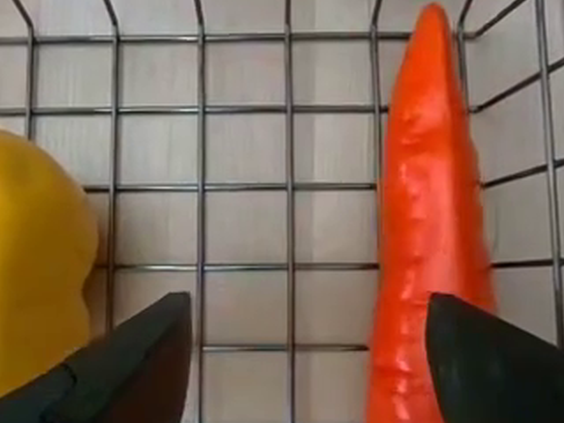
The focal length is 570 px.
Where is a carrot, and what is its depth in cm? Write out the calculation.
Location: (436, 254)
Opposite edges: (381, 261), (489, 268)
Size in the image = √((489 - 381)² + (268 - 261)²) = 108 px
Physical size ≈ 2.8 cm
Distance from the camera = focal length × physical size / size in the image = 570 × 2.8 / 108 = 14.8 cm
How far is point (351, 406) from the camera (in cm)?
17.6
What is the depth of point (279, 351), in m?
0.179
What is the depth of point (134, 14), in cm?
19.5
